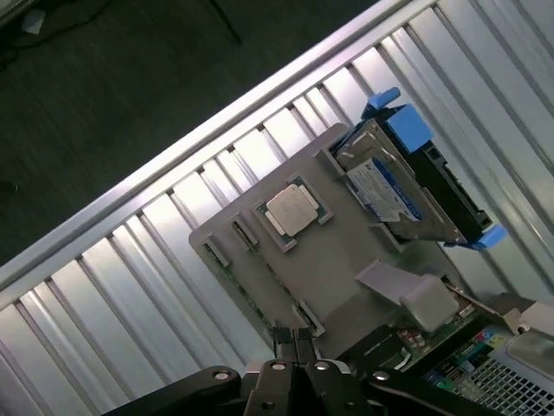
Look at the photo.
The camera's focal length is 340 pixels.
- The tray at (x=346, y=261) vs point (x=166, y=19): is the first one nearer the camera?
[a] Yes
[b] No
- a
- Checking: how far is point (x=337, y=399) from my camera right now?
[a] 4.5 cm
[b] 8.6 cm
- b
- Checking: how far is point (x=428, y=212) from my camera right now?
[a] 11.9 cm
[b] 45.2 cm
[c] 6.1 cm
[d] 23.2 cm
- d
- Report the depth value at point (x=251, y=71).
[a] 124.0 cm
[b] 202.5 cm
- a
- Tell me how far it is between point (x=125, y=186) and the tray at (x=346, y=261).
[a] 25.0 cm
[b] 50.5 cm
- a
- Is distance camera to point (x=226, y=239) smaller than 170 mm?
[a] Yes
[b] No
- b
